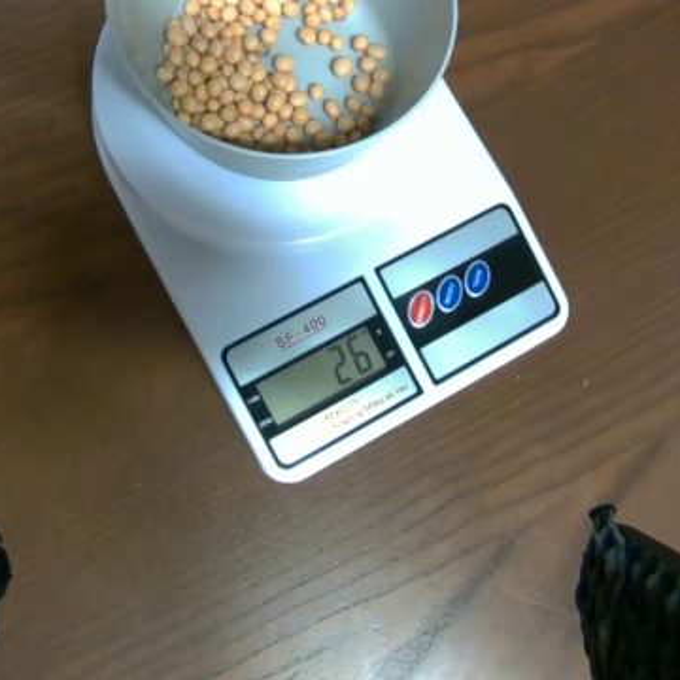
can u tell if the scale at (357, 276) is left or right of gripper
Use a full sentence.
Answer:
Aligning the TCP with the scale requires a shift to the right.
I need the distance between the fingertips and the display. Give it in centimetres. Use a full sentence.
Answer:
The distance from the fingertips to the display is 16.2 cm.
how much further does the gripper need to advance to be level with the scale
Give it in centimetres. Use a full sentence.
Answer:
For the fingertips to be even with the scale, the arm must advance 17.2 cm.
